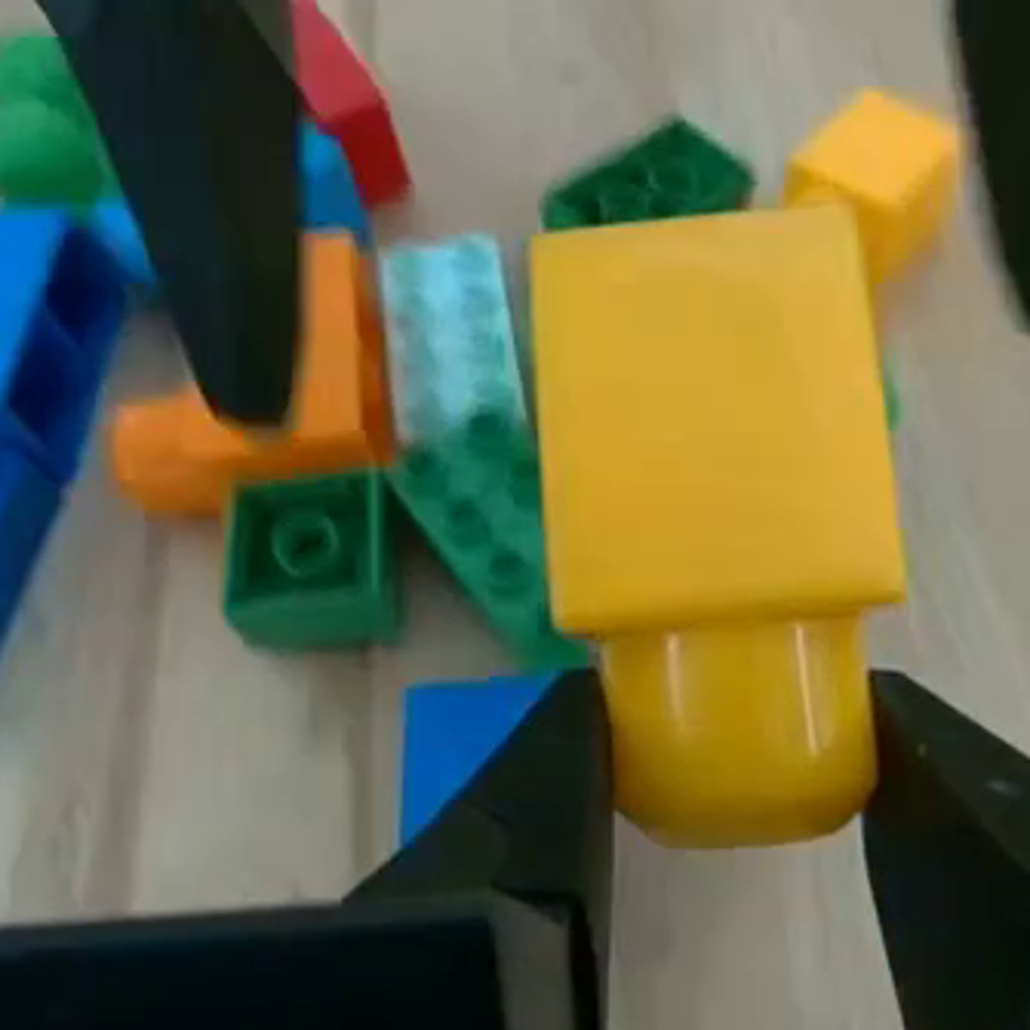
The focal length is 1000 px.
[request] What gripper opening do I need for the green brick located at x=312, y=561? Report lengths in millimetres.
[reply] 35 millimetres
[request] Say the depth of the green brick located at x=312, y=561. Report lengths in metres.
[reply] 0.214 metres
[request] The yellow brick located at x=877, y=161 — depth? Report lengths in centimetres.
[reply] 24.6 centimetres
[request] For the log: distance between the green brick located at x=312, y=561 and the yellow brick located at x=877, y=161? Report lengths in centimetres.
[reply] 16.6 centimetres
